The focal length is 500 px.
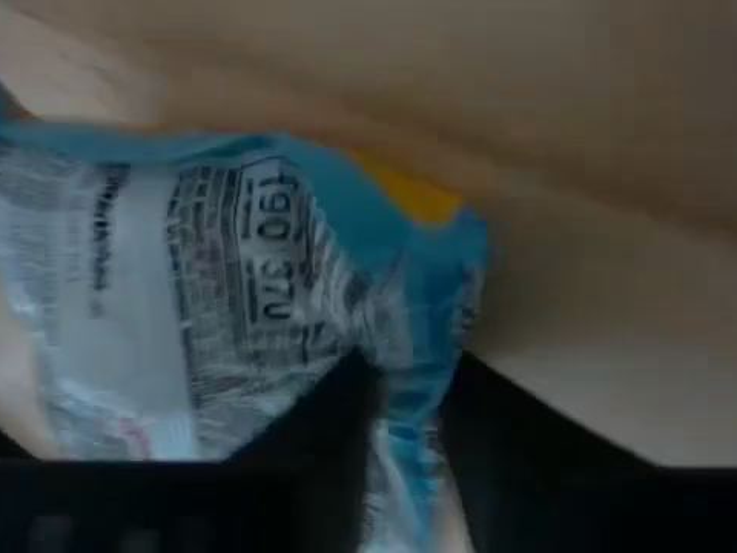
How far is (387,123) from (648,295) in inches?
1.92

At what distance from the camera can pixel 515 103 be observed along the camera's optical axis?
0.232 feet

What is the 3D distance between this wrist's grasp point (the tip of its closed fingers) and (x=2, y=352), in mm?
271

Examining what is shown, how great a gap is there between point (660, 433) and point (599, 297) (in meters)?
0.03

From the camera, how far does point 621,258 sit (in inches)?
2.90

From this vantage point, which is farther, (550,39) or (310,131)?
(310,131)

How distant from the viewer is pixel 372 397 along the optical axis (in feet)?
0.27

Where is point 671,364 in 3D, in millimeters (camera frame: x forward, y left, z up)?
(78, -48, -14)

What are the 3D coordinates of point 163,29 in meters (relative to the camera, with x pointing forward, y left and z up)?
(0.097, 0.040, 0.048)

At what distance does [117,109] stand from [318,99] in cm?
5.9

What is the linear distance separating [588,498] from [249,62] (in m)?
0.09

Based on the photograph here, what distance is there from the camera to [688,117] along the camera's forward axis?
6.1 centimetres

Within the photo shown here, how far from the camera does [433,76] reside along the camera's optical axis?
0.07 meters

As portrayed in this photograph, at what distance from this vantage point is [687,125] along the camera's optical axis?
0.06 m

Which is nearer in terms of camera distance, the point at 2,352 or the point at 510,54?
the point at 510,54

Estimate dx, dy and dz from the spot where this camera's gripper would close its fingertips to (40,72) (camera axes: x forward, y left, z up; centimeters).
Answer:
(1.5, 9.2, 7.1)

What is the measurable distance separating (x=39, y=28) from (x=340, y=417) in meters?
0.12

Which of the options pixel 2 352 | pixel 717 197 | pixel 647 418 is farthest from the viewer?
pixel 2 352

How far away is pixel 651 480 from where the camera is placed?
39 mm

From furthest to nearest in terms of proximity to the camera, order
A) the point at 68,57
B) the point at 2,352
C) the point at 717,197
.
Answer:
the point at 2,352 → the point at 68,57 → the point at 717,197

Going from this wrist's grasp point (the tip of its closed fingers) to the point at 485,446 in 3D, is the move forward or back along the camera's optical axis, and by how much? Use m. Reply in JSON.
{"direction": "back", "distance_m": 0.037}

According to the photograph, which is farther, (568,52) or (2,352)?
(2,352)

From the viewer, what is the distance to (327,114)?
0.287 feet

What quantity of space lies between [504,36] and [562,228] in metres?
0.03

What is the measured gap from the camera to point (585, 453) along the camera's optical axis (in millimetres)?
60

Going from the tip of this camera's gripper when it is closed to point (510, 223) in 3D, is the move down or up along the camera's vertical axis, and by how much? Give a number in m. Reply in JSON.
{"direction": "up", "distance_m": 0.029}

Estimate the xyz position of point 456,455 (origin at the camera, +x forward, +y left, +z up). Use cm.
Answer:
(8.6, -1.5, -3.1)
